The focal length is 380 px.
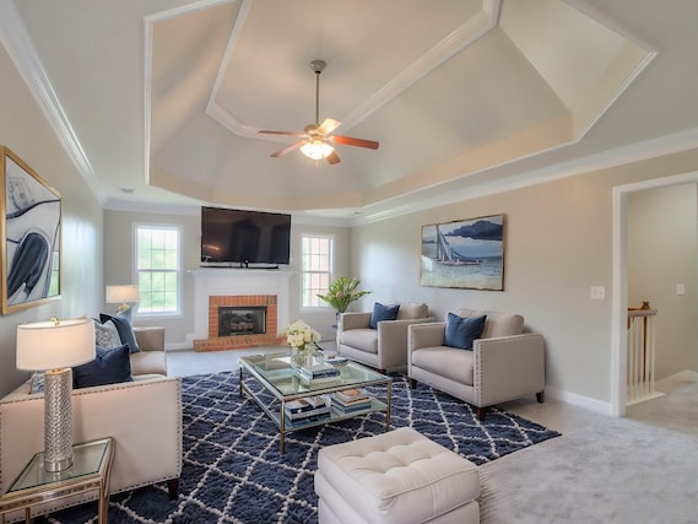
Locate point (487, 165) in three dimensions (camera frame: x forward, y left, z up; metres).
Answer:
(4.17, -1.52, 1.06)

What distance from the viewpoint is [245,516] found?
2.07 metres

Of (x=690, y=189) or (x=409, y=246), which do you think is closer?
(x=690, y=189)

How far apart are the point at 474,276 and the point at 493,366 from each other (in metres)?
1.60

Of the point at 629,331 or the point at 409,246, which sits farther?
the point at 409,246

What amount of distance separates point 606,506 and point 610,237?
92.4 inches

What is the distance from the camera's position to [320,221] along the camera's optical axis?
738 centimetres

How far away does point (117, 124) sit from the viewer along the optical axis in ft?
9.49

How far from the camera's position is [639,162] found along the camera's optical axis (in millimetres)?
3371

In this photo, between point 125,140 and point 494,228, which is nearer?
point 125,140

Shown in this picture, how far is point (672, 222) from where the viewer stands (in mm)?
4630

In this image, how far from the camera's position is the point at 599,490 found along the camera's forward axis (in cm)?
234

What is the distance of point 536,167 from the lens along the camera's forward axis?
4018mm

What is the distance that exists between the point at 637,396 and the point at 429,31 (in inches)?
165

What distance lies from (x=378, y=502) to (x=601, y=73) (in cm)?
330

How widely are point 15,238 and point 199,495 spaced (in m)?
1.79

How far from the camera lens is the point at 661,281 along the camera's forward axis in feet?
15.2

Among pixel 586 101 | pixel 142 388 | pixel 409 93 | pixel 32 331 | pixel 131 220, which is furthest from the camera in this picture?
pixel 131 220

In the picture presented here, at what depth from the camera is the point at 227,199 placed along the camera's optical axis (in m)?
6.24

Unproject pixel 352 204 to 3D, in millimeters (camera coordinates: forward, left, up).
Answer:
(6459, -60, 984)

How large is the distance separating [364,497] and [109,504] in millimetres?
1570

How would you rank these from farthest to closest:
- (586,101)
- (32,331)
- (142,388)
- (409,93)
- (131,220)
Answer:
1. (131,220)
2. (409,93)
3. (586,101)
4. (142,388)
5. (32,331)

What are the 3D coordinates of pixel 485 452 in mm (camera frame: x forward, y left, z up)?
(2797, -999, -1397)
